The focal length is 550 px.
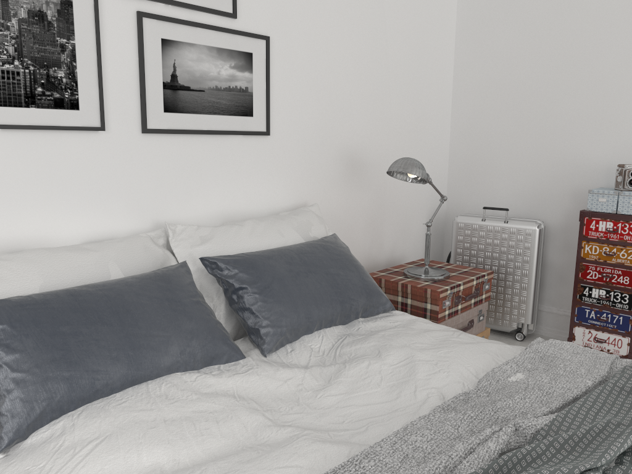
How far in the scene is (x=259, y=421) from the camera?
5.20 feet

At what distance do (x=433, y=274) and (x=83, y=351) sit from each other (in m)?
2.08

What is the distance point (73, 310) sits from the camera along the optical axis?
1.65 m

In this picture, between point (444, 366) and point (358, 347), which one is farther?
point (358, 347)

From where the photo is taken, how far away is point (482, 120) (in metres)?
3.99

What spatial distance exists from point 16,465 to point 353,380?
3.31ft

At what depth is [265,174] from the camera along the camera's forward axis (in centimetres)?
284

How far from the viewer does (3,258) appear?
178 cm

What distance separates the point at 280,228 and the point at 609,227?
202 centimetres

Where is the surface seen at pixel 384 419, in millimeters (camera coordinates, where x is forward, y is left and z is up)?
(1659, -207, -553)

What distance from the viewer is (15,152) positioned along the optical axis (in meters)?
1.95

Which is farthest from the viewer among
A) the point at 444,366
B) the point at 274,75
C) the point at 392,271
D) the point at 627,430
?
the point at 392,271

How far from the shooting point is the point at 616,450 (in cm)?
134

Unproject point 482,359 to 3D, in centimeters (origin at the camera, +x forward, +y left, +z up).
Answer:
(199, -61, -45)

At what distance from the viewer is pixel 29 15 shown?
1.93 metres

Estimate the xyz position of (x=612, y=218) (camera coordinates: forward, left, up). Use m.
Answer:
(3.23, -1.75, 0.11)

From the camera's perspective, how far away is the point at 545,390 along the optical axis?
1.71 meters

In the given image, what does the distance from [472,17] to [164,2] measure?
2495 mm

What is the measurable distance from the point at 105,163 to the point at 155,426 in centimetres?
116

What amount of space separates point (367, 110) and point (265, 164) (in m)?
0.91

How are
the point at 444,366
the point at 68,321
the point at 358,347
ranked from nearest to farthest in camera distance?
the point at 68,321
the point at 444,366
the point at 358,347

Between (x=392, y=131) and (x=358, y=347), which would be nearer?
(x=358, y=347)

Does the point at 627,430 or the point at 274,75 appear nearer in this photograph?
the point at 627,430
